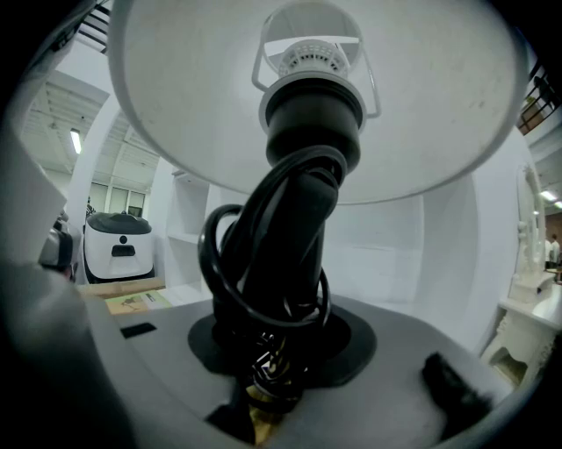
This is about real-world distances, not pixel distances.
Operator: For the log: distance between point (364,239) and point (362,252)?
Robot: around 1.9 in
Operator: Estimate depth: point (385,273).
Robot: around 16.2 in
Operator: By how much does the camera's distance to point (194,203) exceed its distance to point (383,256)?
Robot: around 6.2 in
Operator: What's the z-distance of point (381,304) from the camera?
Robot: around 15.5 in
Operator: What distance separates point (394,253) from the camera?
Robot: around 16.0 in
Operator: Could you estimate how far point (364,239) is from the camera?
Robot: around 17.9 in
